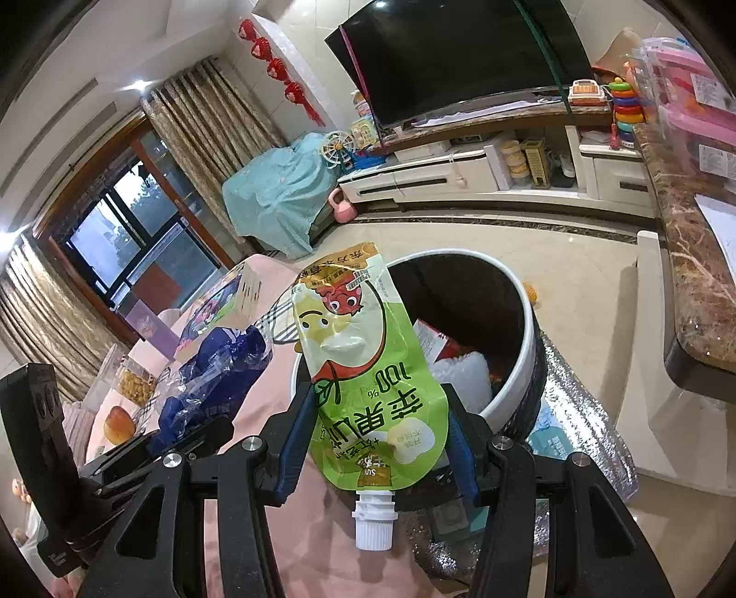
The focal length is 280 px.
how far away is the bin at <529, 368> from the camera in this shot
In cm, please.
approximately 15.0 cm

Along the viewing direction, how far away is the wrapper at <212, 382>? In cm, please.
approximately 15.2 cm

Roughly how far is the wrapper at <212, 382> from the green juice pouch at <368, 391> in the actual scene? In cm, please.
approximately 10.6 cm

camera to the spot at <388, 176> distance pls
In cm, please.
approximately 146.4 cm

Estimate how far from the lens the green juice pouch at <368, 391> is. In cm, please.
approximately 11.4 cm

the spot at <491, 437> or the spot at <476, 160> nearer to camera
the spot at <491, 437>

